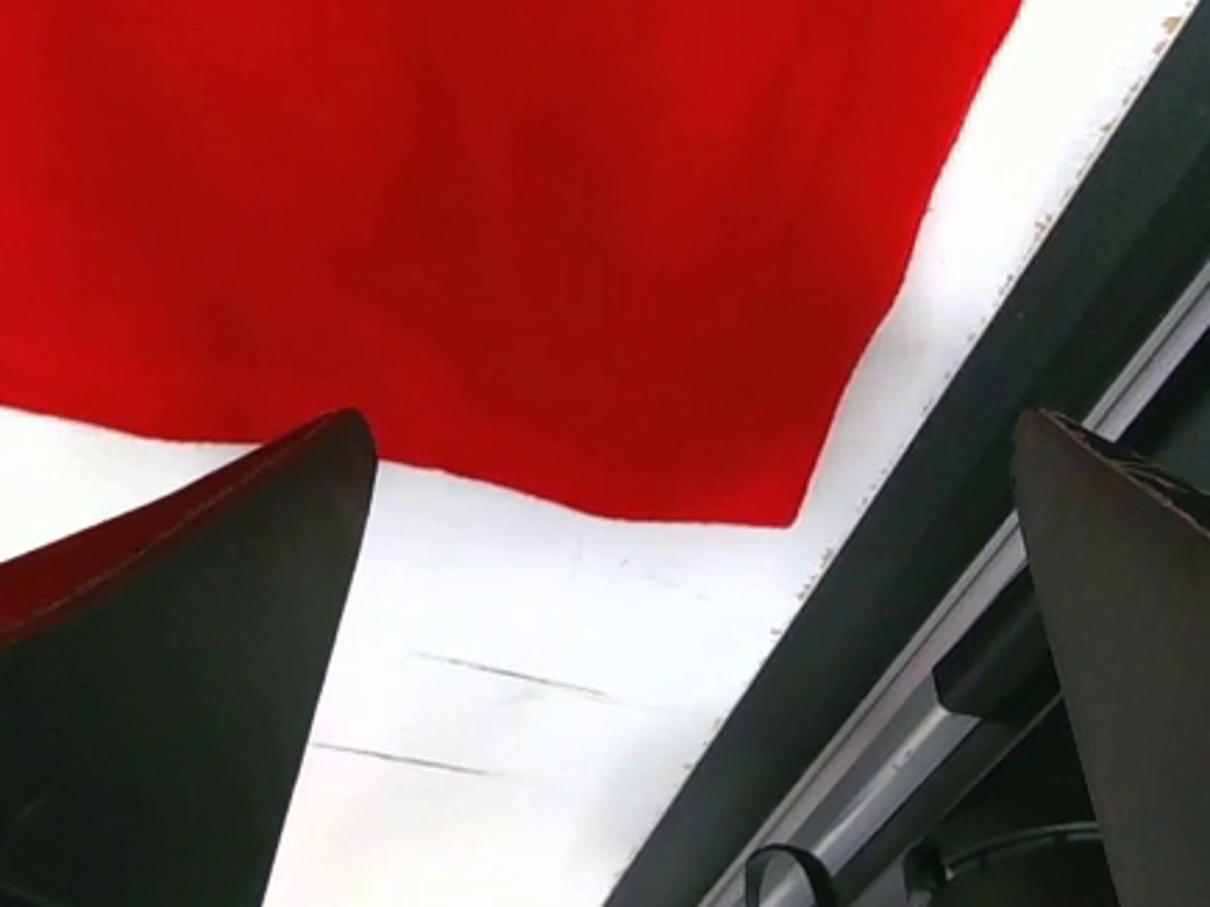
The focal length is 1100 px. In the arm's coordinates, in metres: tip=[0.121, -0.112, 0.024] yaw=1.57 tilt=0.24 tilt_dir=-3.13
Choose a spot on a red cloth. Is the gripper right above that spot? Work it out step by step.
Red cloth: at (460, 31)
Where the gripper would land: (686, 361)
Error right in the image ≈ -0.027 m
Error up in the image ≈ 0.052 m
Image right, in the arm's axes = (cos(yaw), sin(yaw)) = (cos(1.57), sin(1.57)) = (0.001, 1.000)
Image up, in the arm's axes = (-sin(yaw), cos(yaw)) = (-1.000, 0.001)
Move = error right × image right + error up × image up = -0.027 × (0.001, 1.000) + 0.052 × (-1.000, 0.001) = (-0.052, -0.027) m
Goal = tip + move = (0.121, -0.112) + (-0.052, -0.027) = (0.069, -0.139) m
Distance to move = √((-0.052)² + (-0.027)²) = 0.059 m
Lined up (within 0.02 m)? 0.059 ≥ 0.02, so no
